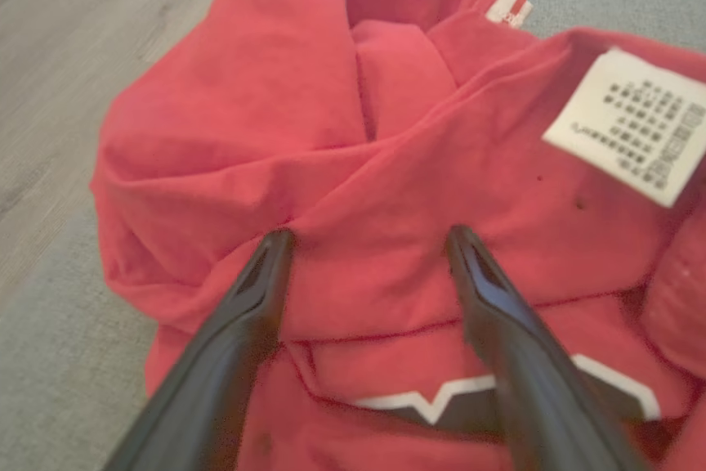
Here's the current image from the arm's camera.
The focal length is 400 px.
**Question:** Verify: width of the label > 5.9 cm? Answer yes or no.
**Answer:** no

**Question:** Q: distance between the label and the garment (centimeters)? Roughly is fine.
**Answer:** 5 cm

